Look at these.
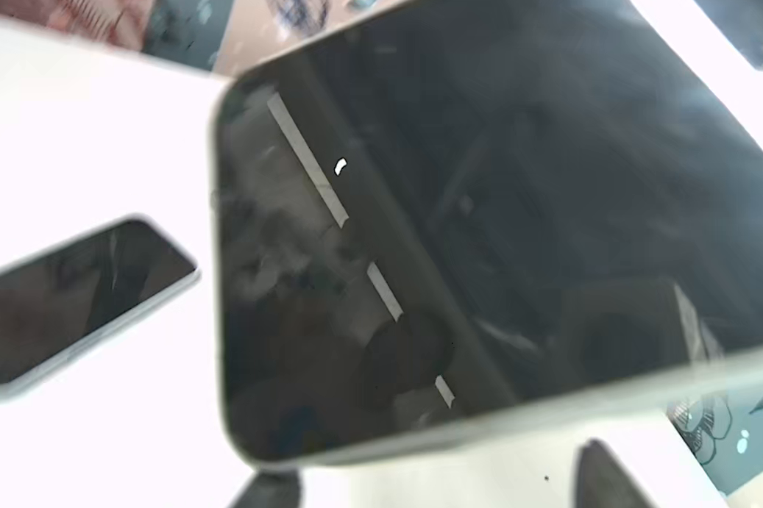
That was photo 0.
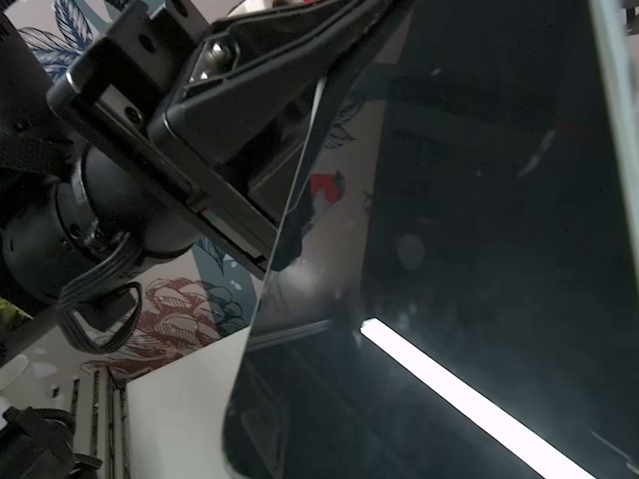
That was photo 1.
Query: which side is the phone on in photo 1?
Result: right
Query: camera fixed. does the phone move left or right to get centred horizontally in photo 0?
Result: right
